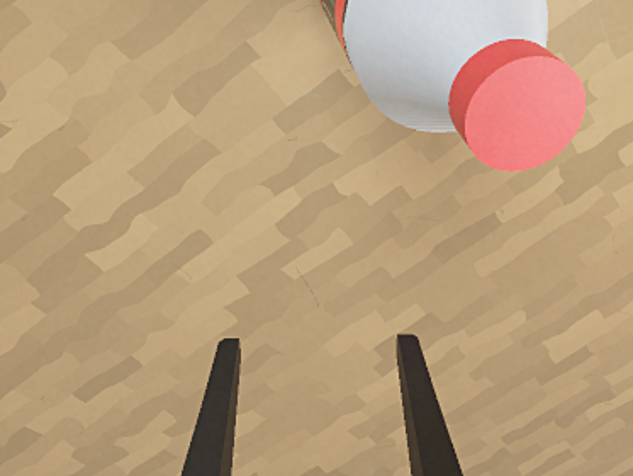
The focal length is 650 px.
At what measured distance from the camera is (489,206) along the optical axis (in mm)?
401

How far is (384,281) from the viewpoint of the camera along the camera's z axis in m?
0.424

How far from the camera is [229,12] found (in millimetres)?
315

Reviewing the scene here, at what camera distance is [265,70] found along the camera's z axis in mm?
334

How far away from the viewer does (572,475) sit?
571 mm

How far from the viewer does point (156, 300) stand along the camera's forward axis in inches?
16.11

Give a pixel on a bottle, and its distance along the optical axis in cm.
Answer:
(443, 28), 17.0 cm

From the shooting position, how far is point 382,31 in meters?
0.185
